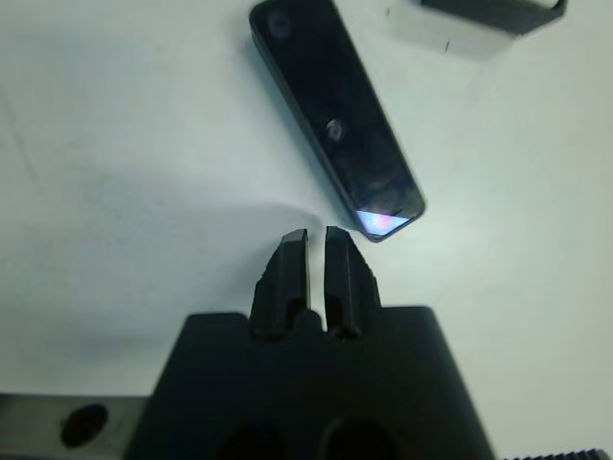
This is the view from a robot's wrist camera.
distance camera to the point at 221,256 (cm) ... 11.8
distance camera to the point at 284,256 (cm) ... 9.2
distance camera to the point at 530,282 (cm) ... 14.9
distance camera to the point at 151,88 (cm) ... 10.0
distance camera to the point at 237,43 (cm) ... 10.2
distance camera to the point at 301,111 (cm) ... 9.9
